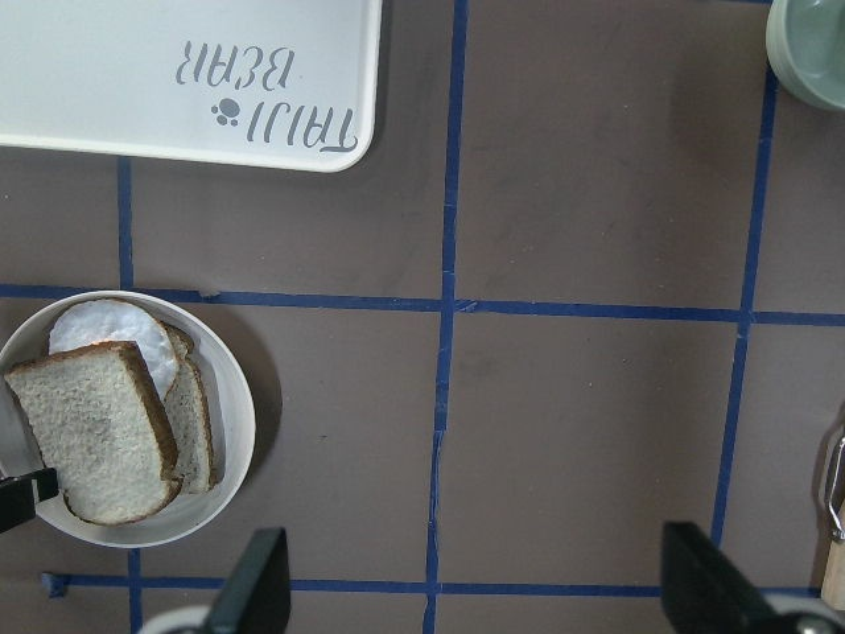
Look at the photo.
Counting only the direction the gripper points, the plate at pixel (186, 514) is ahead of the jaw tips by thirty-two centimetres.
In gripper coordinates, the offset from the fingertips to the tray at pixel (244, 82) is fourteen centimetres left, nineteen centimetres up and thirty-one centimetres forward.
From the hand's current position, the plate at pixel (186, 514) is to the left.
The bread at pixel (93, 406) lies ahead of the gripper tips, along the gripper axis, by twenty-seven centimetres.
Relative to the end effector, the bread at pixel (93, 406) falls on the left.
